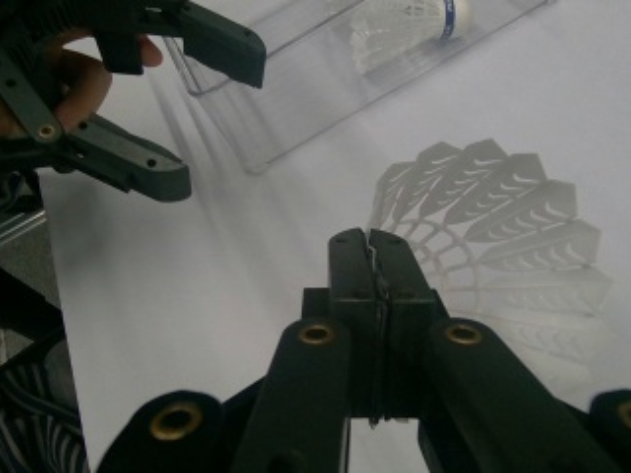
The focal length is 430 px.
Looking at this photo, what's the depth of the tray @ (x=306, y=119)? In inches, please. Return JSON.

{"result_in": 12.0}

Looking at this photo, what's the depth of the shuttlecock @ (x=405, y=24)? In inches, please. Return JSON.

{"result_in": 11.2}

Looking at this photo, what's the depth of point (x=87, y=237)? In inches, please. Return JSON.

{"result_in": 12.3}

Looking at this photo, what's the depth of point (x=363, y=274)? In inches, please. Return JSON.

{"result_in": 3.4}

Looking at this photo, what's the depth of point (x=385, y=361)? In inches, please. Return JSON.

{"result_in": 3.1}

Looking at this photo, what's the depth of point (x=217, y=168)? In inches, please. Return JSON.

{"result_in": 12.1}

